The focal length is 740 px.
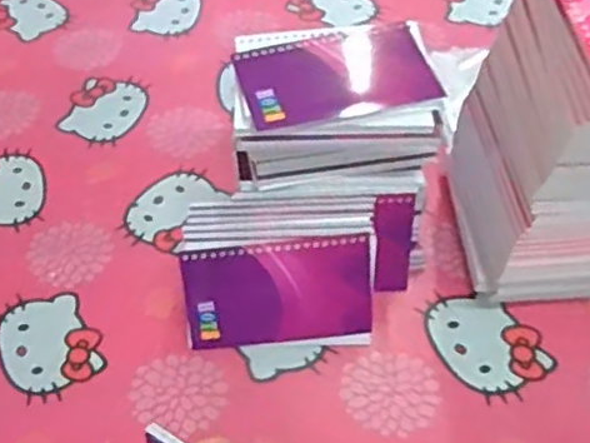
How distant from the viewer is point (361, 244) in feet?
1.687

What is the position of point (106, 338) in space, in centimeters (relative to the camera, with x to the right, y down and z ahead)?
(-14.0, 8.7, 53.1)

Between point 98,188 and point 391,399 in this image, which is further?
point 98,188

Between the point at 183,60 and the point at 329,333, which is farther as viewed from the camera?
the point at 183,60

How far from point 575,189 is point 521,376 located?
147 millimetres

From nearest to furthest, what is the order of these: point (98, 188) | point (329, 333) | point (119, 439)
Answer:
point (119, 439) → point (329, 333) → point (98, 188)

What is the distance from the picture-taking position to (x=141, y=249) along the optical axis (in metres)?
0.584

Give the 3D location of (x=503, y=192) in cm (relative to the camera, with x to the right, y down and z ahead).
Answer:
(13.6, -1.9, 52.0)

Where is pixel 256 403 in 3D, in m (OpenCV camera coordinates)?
(-0.027, 0.127, 0.512)

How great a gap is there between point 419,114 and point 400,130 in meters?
0.016

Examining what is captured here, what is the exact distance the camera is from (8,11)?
2.479 feet

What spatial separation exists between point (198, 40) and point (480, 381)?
1.379 feet

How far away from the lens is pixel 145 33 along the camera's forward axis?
74.6 cm

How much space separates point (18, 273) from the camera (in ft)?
1.841

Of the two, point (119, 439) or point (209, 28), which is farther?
point (209, 28)

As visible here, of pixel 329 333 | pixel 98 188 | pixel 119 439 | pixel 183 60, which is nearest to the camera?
pixel 119 439

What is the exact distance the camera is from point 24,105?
670 millimetres

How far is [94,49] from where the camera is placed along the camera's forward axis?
727mm

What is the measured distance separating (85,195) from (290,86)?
0.678 feet

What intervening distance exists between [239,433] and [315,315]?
0.098 m

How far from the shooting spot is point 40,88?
27.01 inches

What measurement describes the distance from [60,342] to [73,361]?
20 mm

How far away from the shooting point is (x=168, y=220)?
60.3cm
